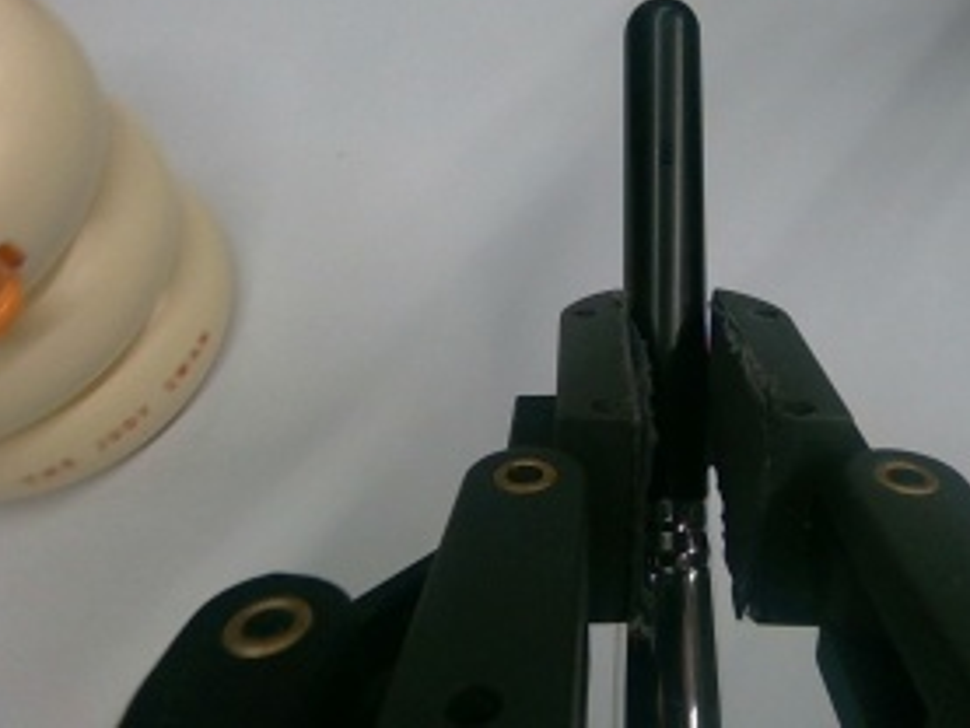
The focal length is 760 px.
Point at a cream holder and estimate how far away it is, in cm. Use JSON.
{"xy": [47, 264], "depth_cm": 14.8}
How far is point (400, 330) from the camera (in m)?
0.223
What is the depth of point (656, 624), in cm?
8.1
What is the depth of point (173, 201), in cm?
19.0
